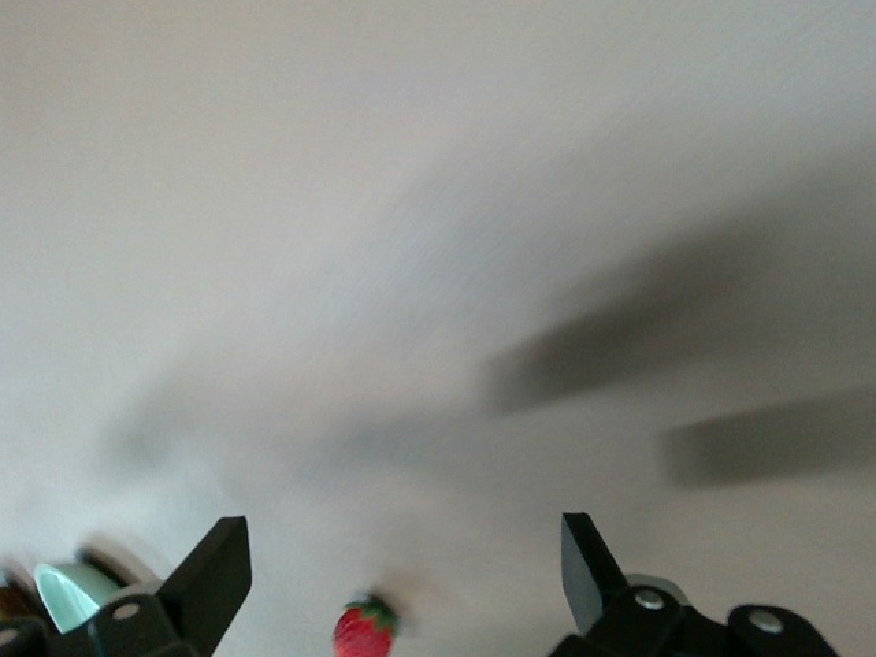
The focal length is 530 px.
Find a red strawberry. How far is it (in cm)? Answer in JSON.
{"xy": [366, 628], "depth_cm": 26.3}
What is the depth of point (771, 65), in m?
0.116
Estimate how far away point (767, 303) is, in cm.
13.3
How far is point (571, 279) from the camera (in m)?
0.156
